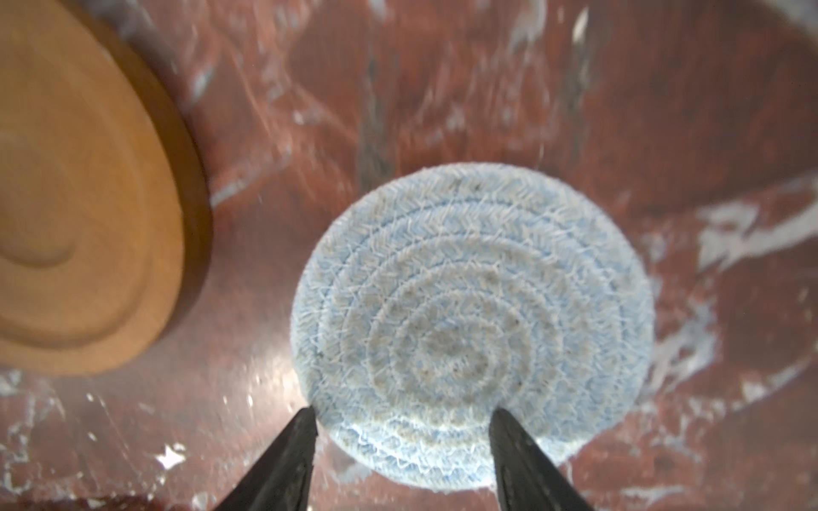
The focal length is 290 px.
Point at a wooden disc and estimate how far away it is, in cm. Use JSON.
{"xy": [106, 229], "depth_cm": 8.4}
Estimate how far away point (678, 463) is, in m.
0.101
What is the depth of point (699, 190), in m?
0.078
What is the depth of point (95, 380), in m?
0.110
